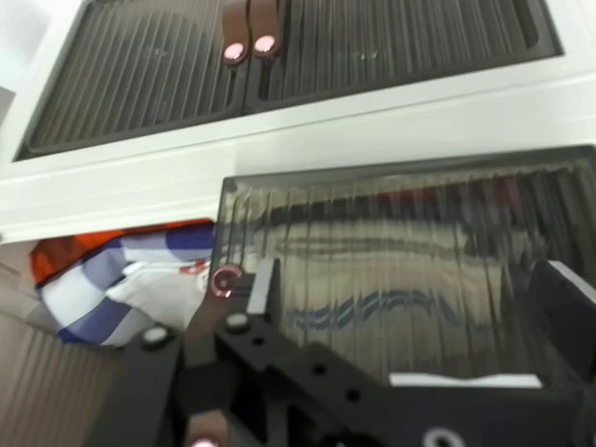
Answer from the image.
- Give me the depth of point [293, 93]. Give it in centimeters. A rough figure will do.
- 31 centimeters
- How far is point [269, 419] from me, looking through this camera, in centimeters? A rough figure will do.
- 10 centimeters
- Given point [571, 331] and point [407, 55], return the one closer to the camera.
- Point [571, 331]
- depth of point [564, 316]
Give it in centimeters. A rough figure will do.
- 14 centimeters
